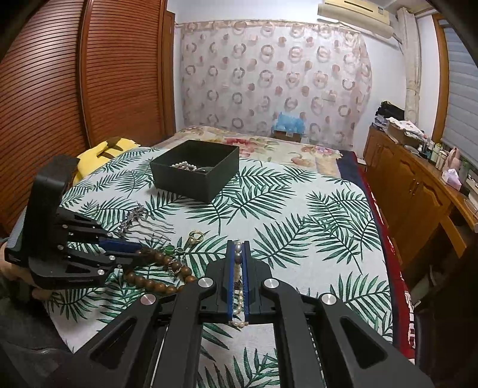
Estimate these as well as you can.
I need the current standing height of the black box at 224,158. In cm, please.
5.5 centimeters
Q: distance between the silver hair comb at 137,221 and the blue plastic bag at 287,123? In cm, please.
202.3 centimeters
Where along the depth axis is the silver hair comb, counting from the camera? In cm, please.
26.4 centimeters
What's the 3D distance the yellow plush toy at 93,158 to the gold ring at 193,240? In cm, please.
69.6 centimeters
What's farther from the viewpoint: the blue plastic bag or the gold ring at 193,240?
the blue plastic bag
